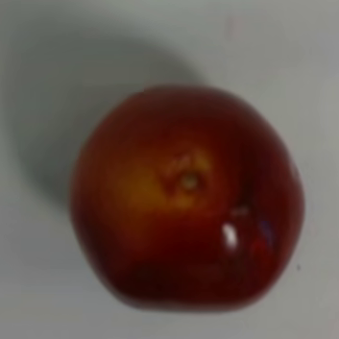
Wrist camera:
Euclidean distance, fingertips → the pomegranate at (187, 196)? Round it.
3 centimetres
